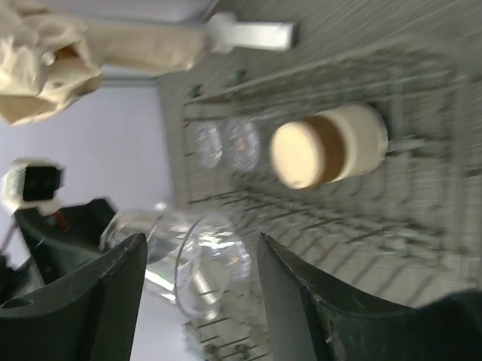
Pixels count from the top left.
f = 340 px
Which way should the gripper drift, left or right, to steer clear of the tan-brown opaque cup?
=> left
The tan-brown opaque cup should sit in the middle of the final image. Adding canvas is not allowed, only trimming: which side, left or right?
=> left
